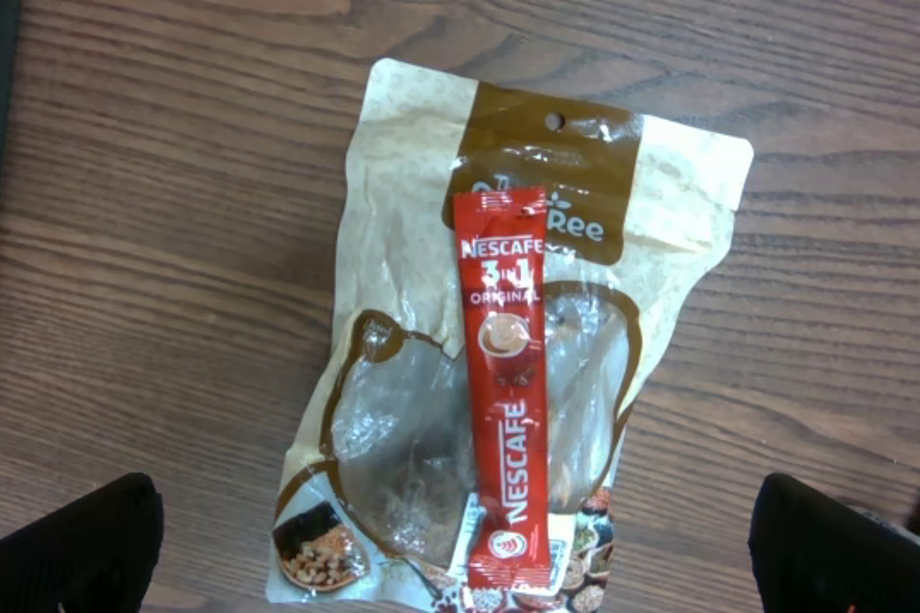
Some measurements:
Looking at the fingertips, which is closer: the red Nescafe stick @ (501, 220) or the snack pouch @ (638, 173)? the red Nescafe stick
